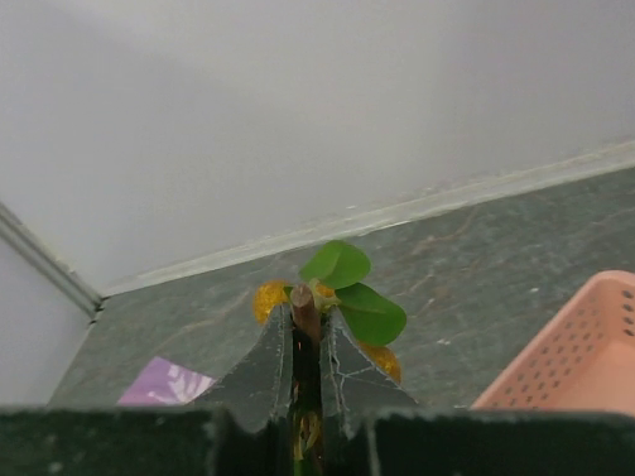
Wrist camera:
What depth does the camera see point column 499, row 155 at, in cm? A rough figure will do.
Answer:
Approx. 63cm
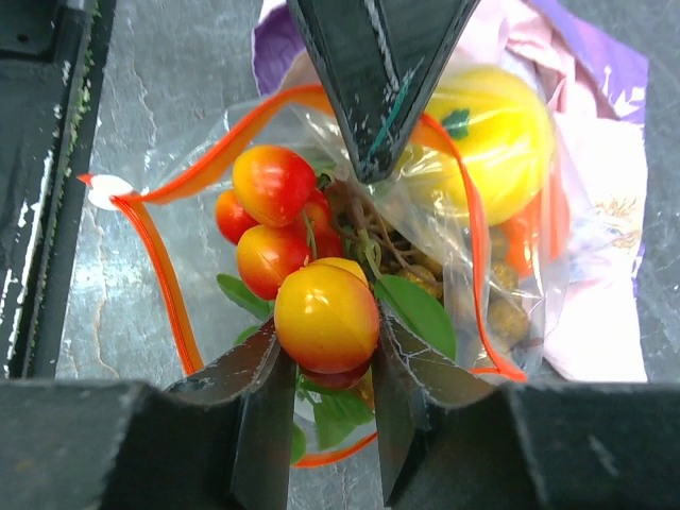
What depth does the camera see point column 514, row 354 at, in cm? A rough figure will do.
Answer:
Approx. 20cm
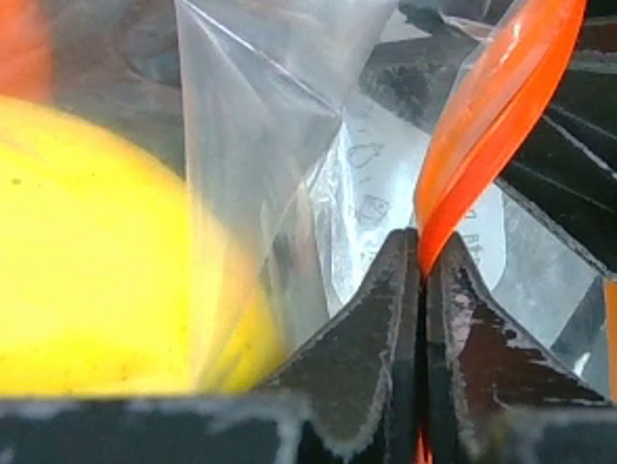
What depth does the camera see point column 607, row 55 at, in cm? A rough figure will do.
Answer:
Approx. 15cm
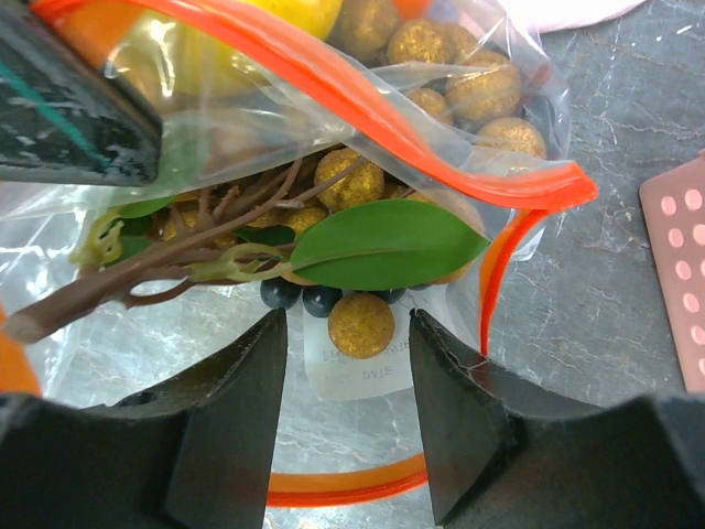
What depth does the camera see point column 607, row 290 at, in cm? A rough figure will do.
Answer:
Approx. 21cm
